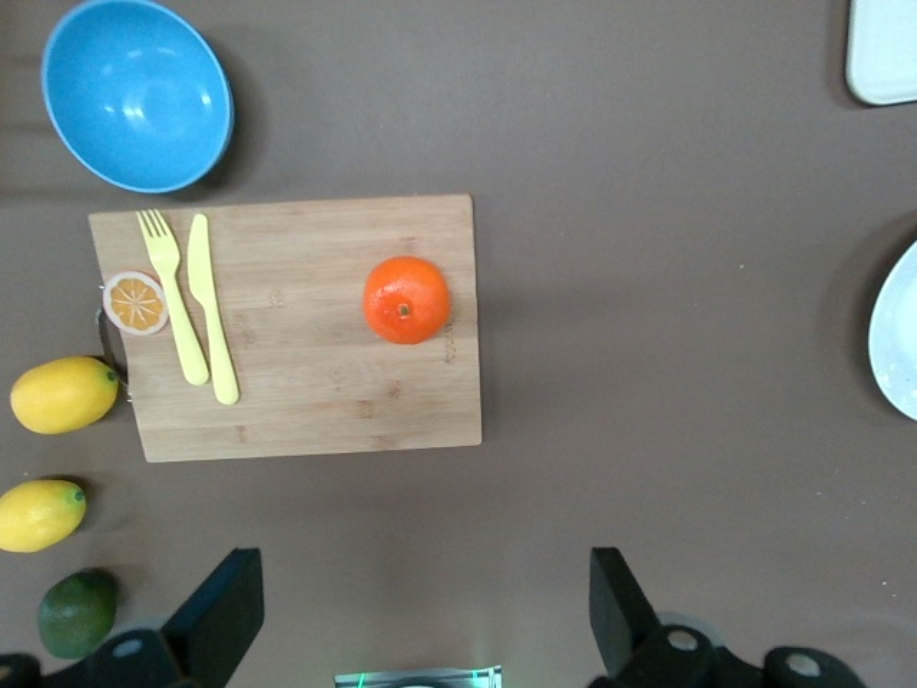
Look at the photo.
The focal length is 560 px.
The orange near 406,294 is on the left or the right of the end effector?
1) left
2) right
1) left
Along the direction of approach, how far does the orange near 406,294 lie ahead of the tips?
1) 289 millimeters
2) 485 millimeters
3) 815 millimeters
1) 289 millimeters
